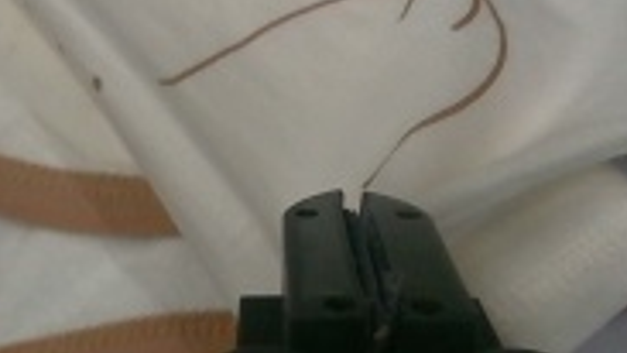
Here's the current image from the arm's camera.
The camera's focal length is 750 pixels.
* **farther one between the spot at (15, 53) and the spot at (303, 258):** spot at (15, 53)
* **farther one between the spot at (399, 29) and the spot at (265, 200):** spot at (399, 29)
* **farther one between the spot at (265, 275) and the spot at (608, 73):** spot at (608, 73)
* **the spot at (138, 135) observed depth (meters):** 0.125
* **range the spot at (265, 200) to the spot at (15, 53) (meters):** 0.077
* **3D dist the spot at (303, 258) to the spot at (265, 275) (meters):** 0.019
